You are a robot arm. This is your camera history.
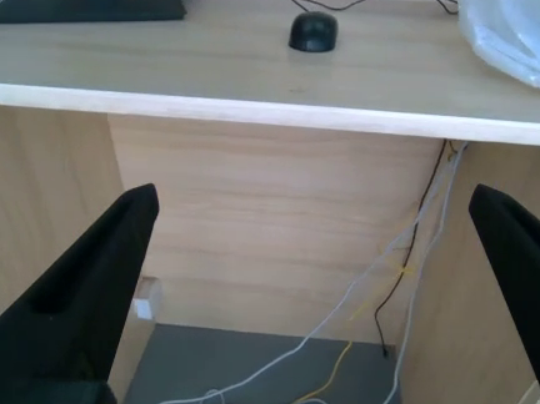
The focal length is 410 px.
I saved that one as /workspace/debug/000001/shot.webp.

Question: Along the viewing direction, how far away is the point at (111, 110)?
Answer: 13.5 inches

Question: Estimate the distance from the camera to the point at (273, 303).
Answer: 44.3 inches

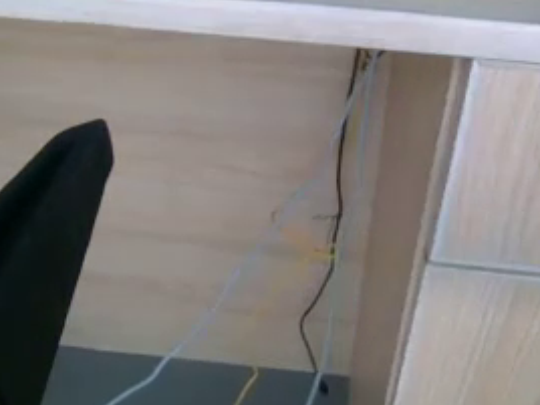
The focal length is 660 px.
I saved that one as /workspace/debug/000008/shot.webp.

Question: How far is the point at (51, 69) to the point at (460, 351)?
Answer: 26.2 inches

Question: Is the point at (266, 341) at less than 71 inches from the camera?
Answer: yes

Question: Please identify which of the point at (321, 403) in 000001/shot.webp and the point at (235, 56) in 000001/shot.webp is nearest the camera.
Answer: the point at (235, 56) in 000001/shot.webp

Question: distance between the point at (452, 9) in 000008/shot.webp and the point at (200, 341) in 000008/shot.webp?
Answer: 39.3 inches

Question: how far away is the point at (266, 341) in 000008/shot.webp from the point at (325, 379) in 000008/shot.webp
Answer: 4.8 inches

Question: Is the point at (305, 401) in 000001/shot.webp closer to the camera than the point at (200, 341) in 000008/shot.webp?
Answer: yes

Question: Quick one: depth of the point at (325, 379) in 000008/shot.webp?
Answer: 45.7 inches

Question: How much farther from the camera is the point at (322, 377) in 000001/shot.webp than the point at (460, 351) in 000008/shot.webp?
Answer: 25.6 inches

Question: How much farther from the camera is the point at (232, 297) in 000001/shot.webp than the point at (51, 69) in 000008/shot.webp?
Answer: 10.2 inches

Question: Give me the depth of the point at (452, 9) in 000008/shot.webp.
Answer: 11.1 inches

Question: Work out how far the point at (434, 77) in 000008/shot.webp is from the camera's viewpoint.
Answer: 14.5 inches

